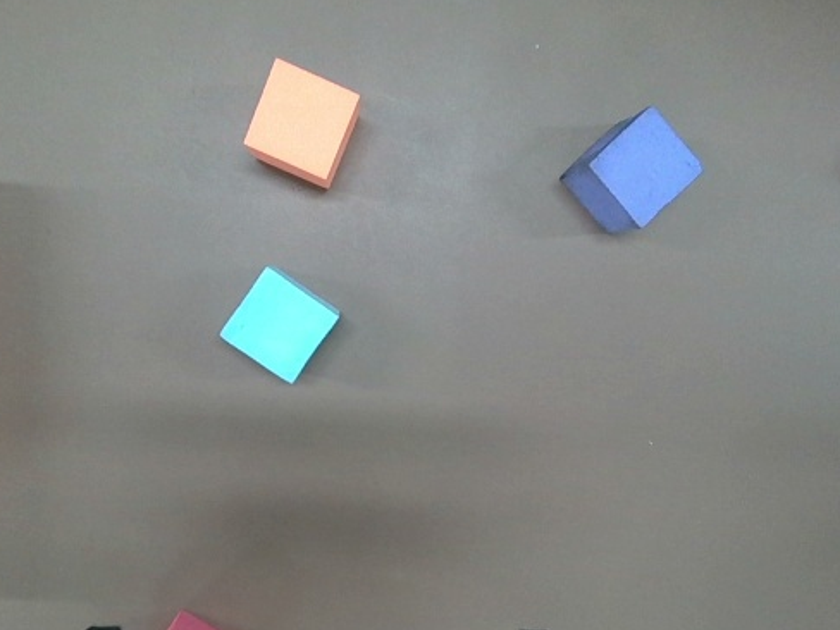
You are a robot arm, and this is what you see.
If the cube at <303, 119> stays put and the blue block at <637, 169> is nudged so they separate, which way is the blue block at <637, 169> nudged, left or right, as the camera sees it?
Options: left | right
right
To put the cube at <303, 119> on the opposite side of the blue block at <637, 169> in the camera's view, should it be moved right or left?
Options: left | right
right
